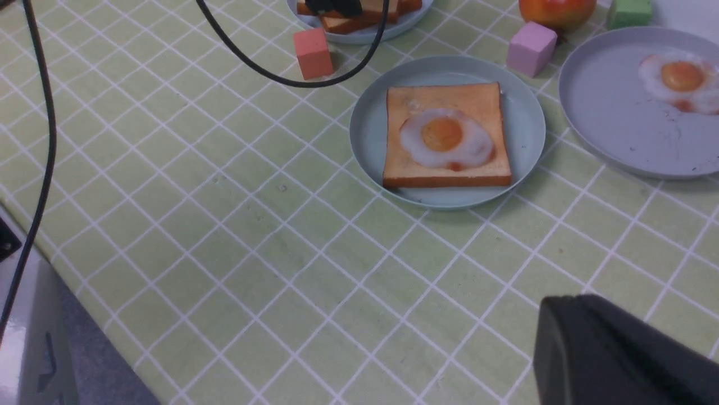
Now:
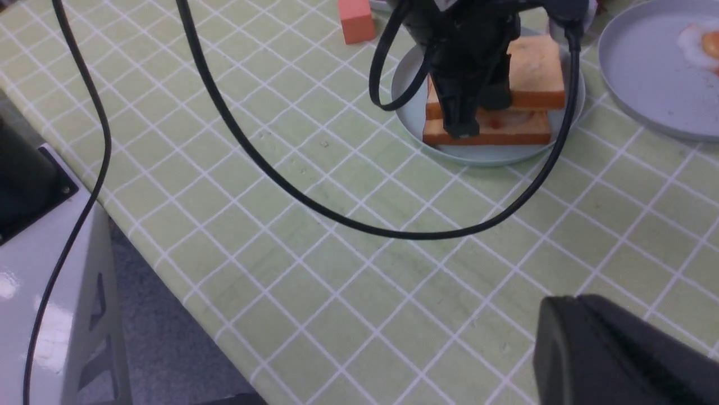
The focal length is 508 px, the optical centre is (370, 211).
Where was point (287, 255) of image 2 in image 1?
[243, 312]
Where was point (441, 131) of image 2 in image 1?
[402, 174]
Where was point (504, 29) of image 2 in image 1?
moved
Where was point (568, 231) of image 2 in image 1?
[532, 279]
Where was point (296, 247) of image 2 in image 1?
[253, 303]
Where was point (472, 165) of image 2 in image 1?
[434, 209]
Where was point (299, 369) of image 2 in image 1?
out of view
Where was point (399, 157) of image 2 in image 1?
[359, 201]
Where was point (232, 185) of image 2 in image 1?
[185, 236]
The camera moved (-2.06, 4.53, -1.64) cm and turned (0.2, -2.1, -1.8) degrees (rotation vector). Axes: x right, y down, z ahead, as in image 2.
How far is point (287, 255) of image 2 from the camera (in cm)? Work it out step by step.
Same point in image 1: (243, 312)
Lens distortion: small
With the camera's turn undone = (243, 312) rotated by (-0.2, 2.1, 1.8) degrees = (259, 309)
Shift in y = 309 - 255 = 54 px
Pixels from centre = 309 - 211 = 98 px
Depth = (focal length * move down - pixels from centre * move ahead) / shift = (508 * 4.53 - 98 * (-1.64)) / 54 = (2301.24 - (-160.72)) / 54 = 2461.96 / 54 = 45.6 cm
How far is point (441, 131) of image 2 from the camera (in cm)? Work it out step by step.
Same point in image 1: (402, 174)
Lens distortion: small
With the camera's turn undone = (402, 174) rotated by (-0.2, 2.1, 1.8) degrees = (422, 177)
Shift in y = 177 - 131 = 46 px
Pixels from centre = 177 - 211 = -34 px
Depth = (focal length * move down - pixels from centre * move ahead) / shift = (508 * 4.53 - (-34) * (-1.64)) / 46 = (2301.24 - 55.76) / 46 = 2245.48 / 46 = 48.8 cm
